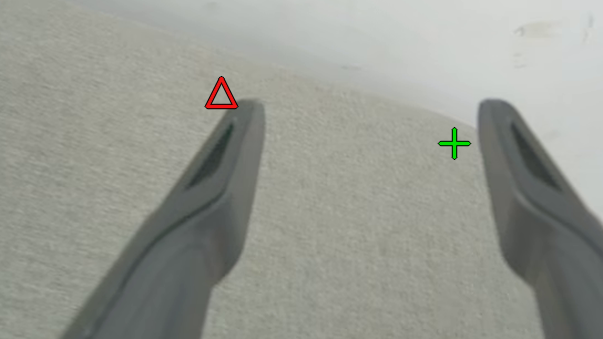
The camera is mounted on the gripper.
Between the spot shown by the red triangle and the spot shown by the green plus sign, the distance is 7.5 inches.
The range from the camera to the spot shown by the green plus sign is 17.3 inches.
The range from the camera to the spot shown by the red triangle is 15.5 inches.
